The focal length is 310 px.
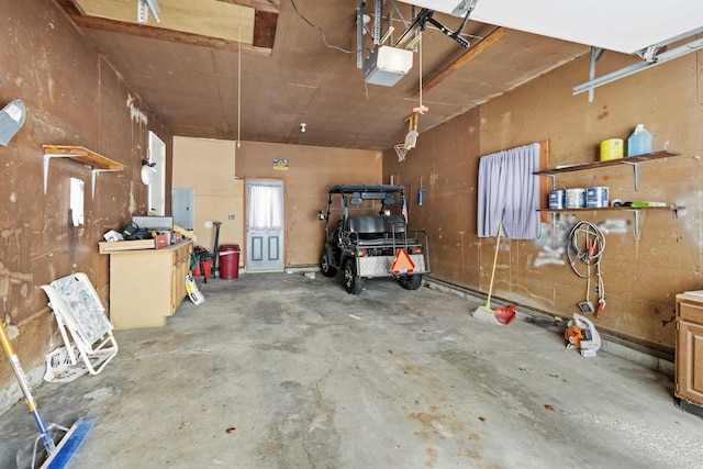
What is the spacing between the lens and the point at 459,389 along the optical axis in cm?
233

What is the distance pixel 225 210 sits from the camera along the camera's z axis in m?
7.18

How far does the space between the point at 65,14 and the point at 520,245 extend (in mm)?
5458

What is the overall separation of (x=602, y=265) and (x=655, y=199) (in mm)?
783

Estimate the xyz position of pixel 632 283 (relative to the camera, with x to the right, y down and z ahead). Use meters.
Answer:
(2.74, 0.48, 3.01)

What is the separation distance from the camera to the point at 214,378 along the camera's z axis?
8.08 ft

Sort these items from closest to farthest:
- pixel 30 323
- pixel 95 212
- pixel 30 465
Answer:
pixel 30 465, pixel 30 323, pixel 95 212

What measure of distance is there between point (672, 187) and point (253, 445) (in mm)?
3873

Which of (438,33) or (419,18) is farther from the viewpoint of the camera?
(438,33)

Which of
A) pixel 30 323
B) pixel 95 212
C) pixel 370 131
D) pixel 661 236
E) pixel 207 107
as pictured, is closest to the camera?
pixel 30 323

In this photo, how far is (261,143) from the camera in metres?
7.39

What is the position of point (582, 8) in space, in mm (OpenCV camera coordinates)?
(1335, -1307, 1784)

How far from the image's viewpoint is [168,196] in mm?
6418

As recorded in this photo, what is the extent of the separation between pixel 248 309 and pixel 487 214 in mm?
3769

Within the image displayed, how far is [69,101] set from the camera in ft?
9.12

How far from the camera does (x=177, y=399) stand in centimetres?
217

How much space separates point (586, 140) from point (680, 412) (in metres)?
2.63

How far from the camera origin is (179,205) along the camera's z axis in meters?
6.87

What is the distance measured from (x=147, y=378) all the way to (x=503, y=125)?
5.10m

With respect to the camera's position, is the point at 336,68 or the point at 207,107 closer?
the point at 336,68

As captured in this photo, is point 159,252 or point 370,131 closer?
point 159,252

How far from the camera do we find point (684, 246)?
8.70 ft

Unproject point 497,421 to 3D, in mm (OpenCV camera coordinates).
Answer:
(926, 1188, 1965)
